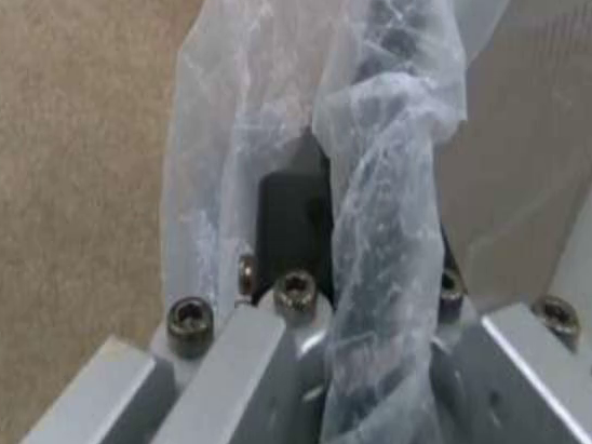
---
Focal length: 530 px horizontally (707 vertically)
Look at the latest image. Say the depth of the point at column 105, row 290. 39.8 centimetres
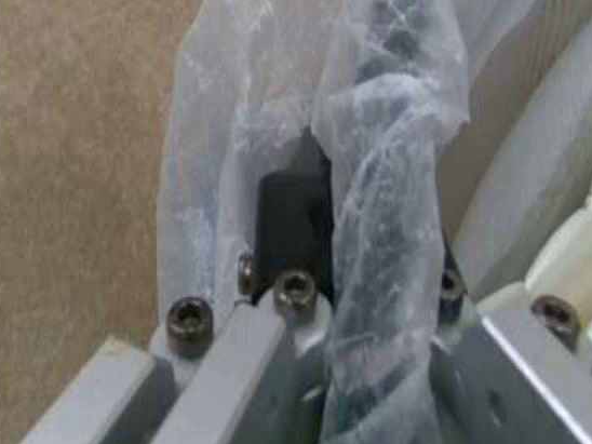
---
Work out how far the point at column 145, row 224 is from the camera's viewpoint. 41.0 centimetres
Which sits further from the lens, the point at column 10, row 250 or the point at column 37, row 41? the point at column 37, row 41
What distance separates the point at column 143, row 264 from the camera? 39.8 centimetres
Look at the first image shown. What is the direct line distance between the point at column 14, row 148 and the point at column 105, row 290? 12.4 centimetres
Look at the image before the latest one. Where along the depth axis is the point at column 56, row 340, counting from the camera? 37.9 centimetres
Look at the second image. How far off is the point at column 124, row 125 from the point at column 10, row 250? 11.6 centimetres
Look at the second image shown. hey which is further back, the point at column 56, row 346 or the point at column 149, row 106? the point at column 149, row 106
